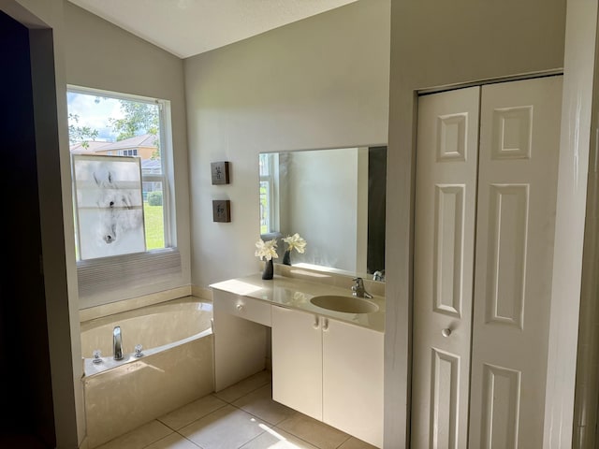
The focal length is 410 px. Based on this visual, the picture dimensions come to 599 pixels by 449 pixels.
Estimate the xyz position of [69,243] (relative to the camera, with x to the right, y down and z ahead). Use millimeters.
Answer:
(-1248, 104, 2203)

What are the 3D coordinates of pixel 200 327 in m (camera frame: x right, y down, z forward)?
(-0.85, 0.89, 3.47)

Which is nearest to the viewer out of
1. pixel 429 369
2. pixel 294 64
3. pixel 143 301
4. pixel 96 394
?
pixel 429 369

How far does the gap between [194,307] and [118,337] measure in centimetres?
100

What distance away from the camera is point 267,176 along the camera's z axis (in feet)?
10.3

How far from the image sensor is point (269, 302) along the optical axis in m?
2.57

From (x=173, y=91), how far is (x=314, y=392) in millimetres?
2741

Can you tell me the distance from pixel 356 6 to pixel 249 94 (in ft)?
3.47

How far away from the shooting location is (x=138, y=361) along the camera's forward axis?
102 inches

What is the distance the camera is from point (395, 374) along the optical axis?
6.20 feet

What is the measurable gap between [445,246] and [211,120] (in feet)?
7.98

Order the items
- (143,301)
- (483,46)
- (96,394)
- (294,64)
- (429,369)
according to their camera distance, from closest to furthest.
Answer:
(483,46), (429,369), (96,394), (294,64), (143,301)

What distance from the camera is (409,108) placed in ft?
5.72

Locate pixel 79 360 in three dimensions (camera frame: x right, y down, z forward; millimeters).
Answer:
(-1249, 772, 2299)

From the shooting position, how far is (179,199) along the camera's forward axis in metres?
3.67

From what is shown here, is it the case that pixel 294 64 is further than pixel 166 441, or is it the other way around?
pixel 294 64

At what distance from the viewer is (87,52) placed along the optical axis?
2.99 meters

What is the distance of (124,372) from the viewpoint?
250 centimetres

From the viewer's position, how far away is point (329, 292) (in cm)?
271

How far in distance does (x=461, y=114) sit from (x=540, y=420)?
122cm

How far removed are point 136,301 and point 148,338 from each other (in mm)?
325

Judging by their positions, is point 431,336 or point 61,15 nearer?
point 431,336

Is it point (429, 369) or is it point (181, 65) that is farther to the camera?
point (181, 65)
